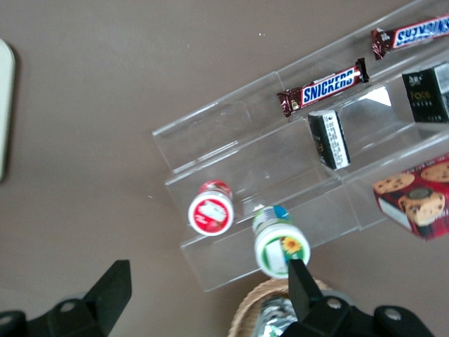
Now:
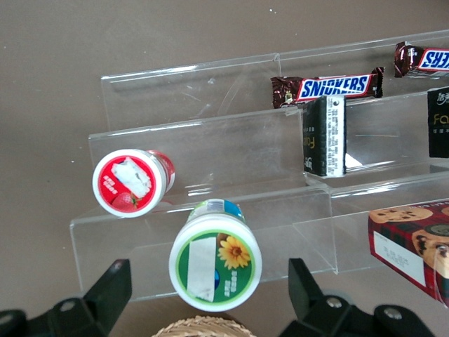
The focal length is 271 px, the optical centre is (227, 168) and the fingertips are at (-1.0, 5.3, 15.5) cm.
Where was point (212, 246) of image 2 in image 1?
[278, 245]
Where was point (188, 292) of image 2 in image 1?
[272, 271]
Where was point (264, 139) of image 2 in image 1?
[286, 148]
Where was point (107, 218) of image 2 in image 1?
[204, 237]
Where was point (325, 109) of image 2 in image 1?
[324, 124]
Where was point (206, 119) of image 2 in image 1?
[240, 145]
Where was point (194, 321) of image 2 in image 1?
[271, 281]
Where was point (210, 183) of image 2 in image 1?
[257, 190]
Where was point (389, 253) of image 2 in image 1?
[390, 211]
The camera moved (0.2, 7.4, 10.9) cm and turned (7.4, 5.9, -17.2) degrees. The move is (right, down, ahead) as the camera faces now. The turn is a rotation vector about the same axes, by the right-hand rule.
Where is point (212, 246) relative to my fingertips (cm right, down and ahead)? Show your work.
Same point in image 1: (278, 245)
Lens distortion: small
With the camera's turn undone = (278, 245) rotated by (-7.4, -5.9, 17.2) degrees = (220, 291)
Disparity in y = 291 - 246 = 45 px
Pixels from centre = 291 - 168 = 123 px
Depth = (focal length * move down - pixels from centre * move ahead) / disparity = (271 * 7.4 - 123 * 10.9) / 45 = (2005.4 - 1340.7) / 45 = 664.7 / 45 = 14.8 cm
Right of the camera = (x - centre x) * depth / focal length = (212 - 227) * 14.8 / 271 = -0.8 cm
Down from the camera = (y - centre y) * depth / focal length = (246 - 168) * 14.8 / 271 = 4.3 cm
From the fingertips = (right, down, depth) - fingertips = (-0.8, 4.3, 14.8) - (-1.0, 5.3, 15.5) = (0.2, -1.0, -0.7) cm
Would the fingertips close on that exact spot? maybe
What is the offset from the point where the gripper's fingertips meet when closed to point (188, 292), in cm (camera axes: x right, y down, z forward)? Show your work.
Same point in image 1: (272, 271)
Lens distortion: small
With the camera's turn undone = (272, 271) rotated by (-7.4, -5.9, 17.2) degrees = (206, 317)
Disparity in y = 317 - 292 = 25 px
Pixels from centre = 317 - 168 = 149 px
Depth = (focal length * move down - pixels from centre * move ahead) / disparity = (271 * 7.4 - 149 * 10.9) / 25 = (2005.4 - 1624.1) / 25 = 381.3 / 25 = 15.3 cm
Right of the camera = (x - centre x) * depth / focal length = (188 - 227) * 15.3 / 271 = -2.2 cm
Down from the camera = (y - centre y) * depth / focal length = (292 - 168) * 15.3 / 271 = 7.0 cm
From the fingertips = (right, down, depth) - fingertips = (-2.2, 7.0, 15.3) - (-1.0, 5.3, 15.5) = (-1.2, 1.7, -0.2) cm
Would the fingertips close on that exact spot? maybe
